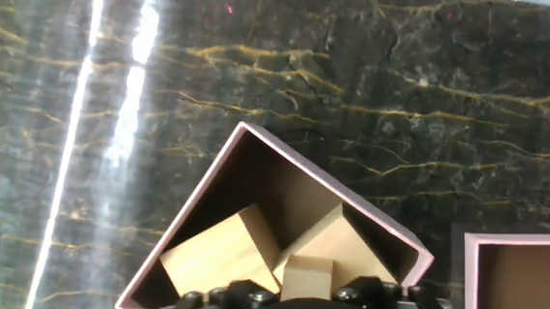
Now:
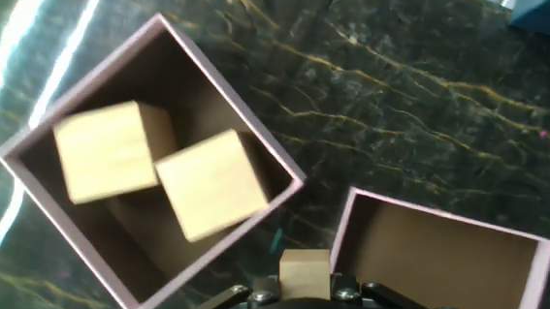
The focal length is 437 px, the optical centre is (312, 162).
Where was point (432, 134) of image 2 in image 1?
[533, 157]
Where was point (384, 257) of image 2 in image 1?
[518, 297]
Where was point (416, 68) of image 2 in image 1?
[498, 94]
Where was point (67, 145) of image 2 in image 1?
[177, 275]
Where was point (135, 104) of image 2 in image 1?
[238, 216]
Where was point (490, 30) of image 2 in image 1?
out of view
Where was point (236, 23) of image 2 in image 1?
[300, 98]
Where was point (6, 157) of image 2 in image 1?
[121, 305]
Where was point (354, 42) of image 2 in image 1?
[425, 84]
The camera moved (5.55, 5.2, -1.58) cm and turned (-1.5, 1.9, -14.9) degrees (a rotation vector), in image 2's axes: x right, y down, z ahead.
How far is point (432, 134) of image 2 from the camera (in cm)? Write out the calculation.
In image 1: (533, 157)
Lens distortion: small
Corrected for the turn = (533, 157) rotated by (1.5, -1.9, 14.9) degrees = (510, 200)
Disparity in x = 510 - 432 = 78 px
Pixels from centre = 510 - 312 = 198 px
Depth = (focal length × move right - pixels from centre × move ahead) / disparity = (437 × 5.55 - 198 × (-1.58)) / 78 = (2425.35 - (-312.84)) / 78 = 2738.19 / 78 = 35.1 cm
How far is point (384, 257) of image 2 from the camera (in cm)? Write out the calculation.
In image 1: (518, 297)
Lens distortion: small
Corrected for the turn = (518, 297) rotated by (1.5, -1.9, 14.9) degrees = (460, 328)
Disparity in x = 460 - 384 = 76 px
Pixels from centre = 460 - 312 = 148 px
Depth = (focal length × move right - pixels from centre × move ahead) / disparity = (437 × 5.55 - 148 × (-1.58)) / 76 = (2425.35 - (-233.84)) / 76 = 2659.19 / 76 = 35.0 cm
